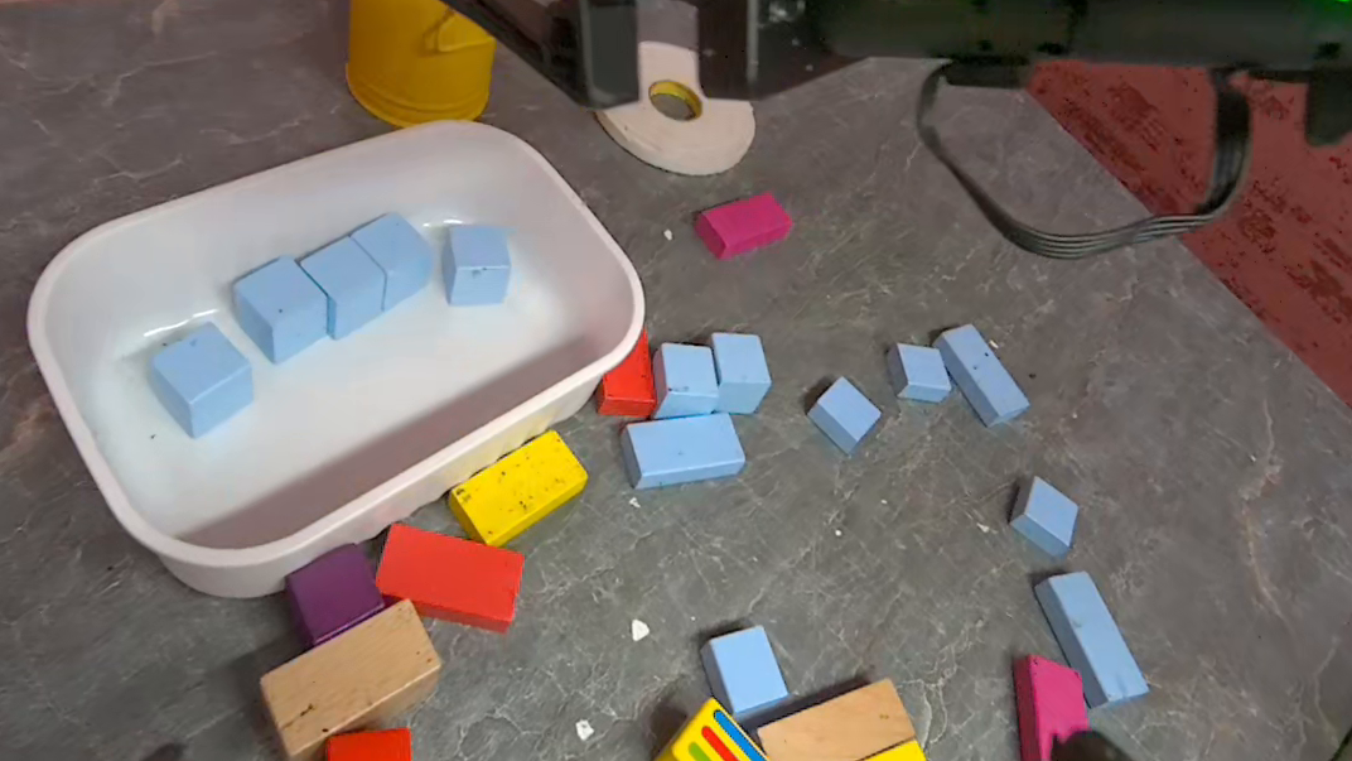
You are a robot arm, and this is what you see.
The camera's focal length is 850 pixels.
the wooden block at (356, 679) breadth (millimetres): 33
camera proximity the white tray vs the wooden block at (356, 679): wooden block
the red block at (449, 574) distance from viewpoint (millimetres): 366
